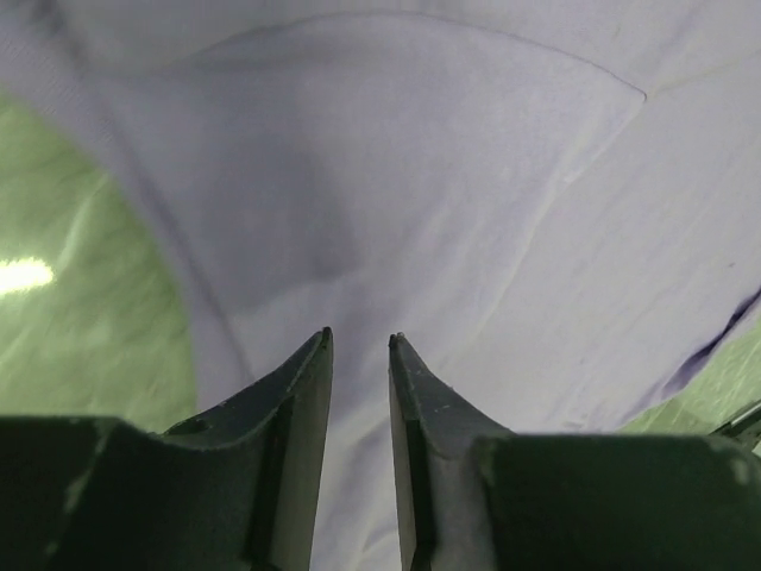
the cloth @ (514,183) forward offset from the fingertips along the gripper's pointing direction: 9.2cm
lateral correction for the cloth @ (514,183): right 6.7cm
